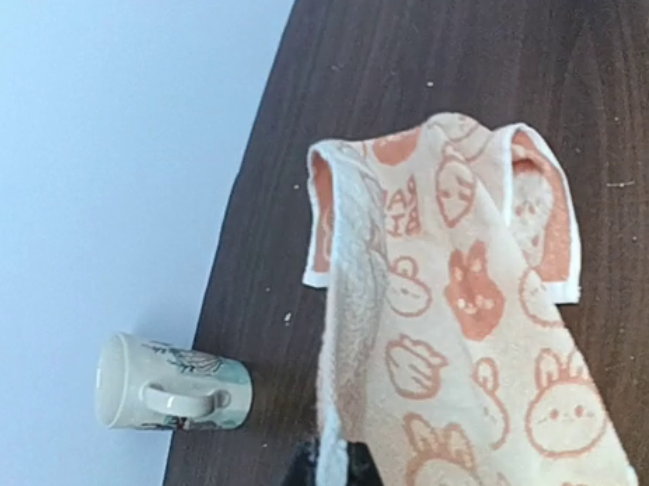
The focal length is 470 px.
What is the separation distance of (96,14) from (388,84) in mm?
347

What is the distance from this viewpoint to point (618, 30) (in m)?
0.264

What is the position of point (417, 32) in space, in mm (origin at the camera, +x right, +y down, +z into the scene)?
(90, -203, 419)

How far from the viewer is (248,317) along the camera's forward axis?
19.53 inches

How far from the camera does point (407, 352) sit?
0.286 meters

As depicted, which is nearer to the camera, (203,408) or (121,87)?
(203,408)

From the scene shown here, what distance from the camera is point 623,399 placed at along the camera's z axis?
21.7 cm

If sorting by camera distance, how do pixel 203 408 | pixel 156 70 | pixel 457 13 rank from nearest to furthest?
pixel 203 408
pixel 457 13
pixel 156 70

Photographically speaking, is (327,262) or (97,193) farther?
(97,193)

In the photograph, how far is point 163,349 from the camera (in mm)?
410

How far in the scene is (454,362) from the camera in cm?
27.4

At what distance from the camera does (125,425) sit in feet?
1.213

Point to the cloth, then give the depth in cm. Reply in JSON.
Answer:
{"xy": [470, 334], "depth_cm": 27.7}

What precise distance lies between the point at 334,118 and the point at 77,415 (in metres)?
0.451

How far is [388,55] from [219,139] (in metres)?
0.248

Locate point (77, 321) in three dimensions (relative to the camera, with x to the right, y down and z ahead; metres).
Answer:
(-0.279, 0.091, 0.481)

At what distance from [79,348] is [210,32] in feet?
1.382

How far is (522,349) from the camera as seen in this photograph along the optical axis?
0.255 metres
